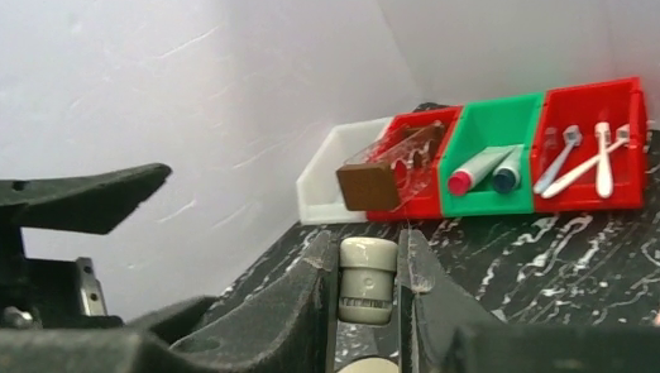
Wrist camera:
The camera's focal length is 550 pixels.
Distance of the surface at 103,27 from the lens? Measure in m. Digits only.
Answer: 0.715
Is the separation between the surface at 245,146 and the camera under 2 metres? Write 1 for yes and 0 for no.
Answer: 1
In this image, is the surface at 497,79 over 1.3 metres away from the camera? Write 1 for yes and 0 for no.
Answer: 0
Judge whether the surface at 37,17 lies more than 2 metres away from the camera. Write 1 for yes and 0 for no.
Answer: 0
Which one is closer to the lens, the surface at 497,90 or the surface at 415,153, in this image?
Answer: surface at 415,153
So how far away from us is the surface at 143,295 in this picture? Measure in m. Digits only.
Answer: 0.809
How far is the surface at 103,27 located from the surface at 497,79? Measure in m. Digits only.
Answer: 0.565
